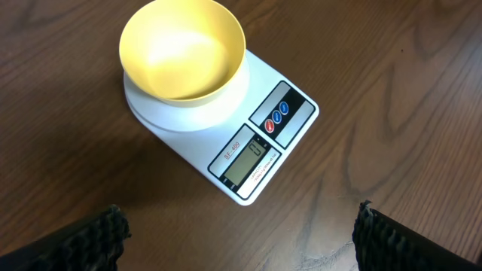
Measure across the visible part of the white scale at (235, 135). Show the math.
Actual size ~ 15.0 cm
Opposite edges: (177, 152), (254, 56)
Size in the image = sqrt((254 - 177)**2 + (152 - 56)**2) = 123 px
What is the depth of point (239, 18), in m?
0.35
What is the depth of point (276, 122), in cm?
28.8
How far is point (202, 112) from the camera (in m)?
0.26
